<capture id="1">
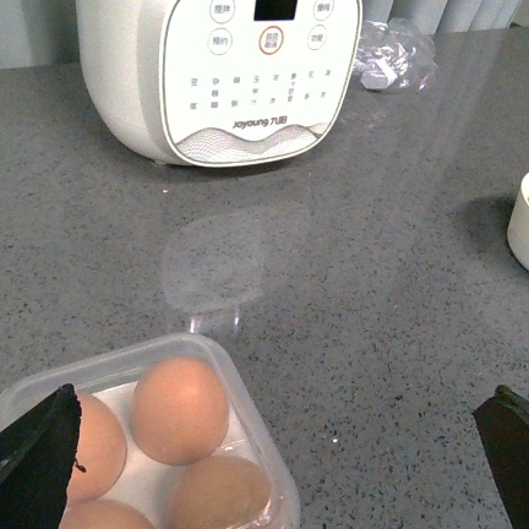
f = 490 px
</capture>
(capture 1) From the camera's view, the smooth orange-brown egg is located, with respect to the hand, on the left.
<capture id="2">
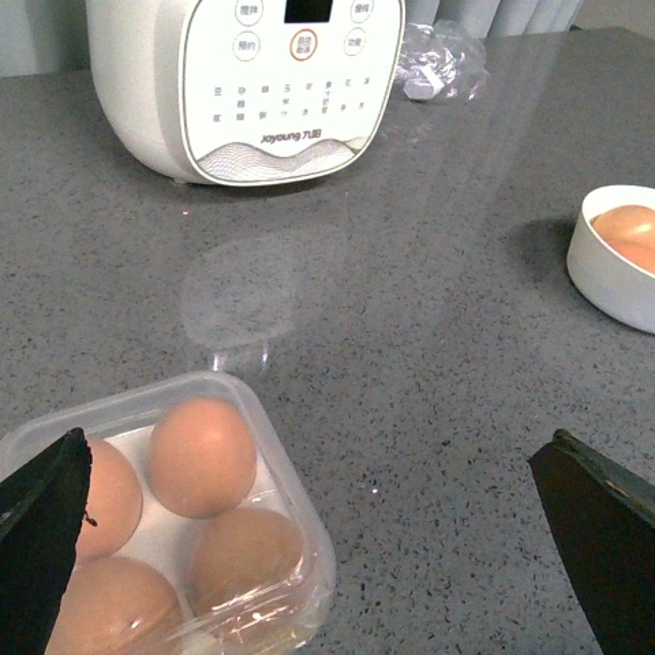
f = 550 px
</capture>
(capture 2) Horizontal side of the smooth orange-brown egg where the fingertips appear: right
